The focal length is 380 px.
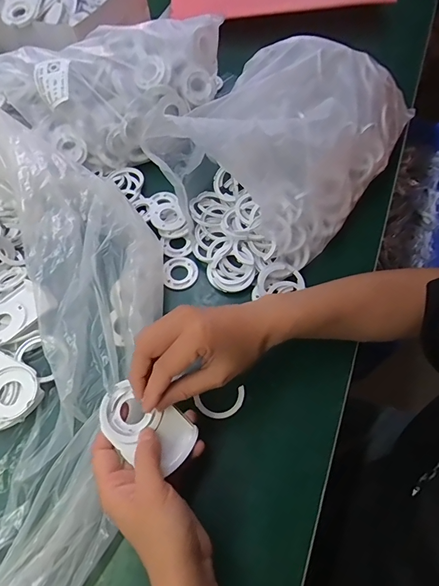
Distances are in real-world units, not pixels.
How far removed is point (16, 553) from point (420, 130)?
3.308 ft

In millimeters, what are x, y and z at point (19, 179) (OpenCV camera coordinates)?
(-223, -126, 429)

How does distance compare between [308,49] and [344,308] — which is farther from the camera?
[308,49]

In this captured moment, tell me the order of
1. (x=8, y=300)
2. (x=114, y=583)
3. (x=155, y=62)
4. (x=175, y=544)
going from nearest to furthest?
(x=175, y=544), (x=114, y=583), (x=8, y=300), (x=155, y=62)

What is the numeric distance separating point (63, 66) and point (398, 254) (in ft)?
2.25

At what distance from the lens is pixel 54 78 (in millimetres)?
496

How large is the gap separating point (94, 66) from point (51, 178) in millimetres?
177

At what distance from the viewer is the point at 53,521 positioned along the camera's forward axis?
0.33 meters

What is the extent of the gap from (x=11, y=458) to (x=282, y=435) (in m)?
0.26

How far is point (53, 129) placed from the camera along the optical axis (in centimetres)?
52.2

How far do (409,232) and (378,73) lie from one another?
1.424 ft

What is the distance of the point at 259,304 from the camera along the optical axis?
0.35 meters

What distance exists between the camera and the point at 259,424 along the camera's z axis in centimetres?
37.3

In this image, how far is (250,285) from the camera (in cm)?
44.4

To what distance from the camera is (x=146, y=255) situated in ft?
1.39

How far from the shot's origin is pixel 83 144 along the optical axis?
1.711ft

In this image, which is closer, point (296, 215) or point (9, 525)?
point (9, 525)

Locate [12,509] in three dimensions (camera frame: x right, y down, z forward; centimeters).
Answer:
(-18.0, 18.8, 33.4)

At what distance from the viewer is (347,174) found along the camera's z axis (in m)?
0.47

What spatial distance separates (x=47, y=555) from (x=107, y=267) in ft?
0.83

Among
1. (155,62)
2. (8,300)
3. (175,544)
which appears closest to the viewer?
(175,544)

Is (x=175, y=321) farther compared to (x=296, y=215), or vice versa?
(x=296, y=215)

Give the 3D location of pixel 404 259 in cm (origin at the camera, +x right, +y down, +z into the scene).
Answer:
(38.6, -7.1, 80.4)
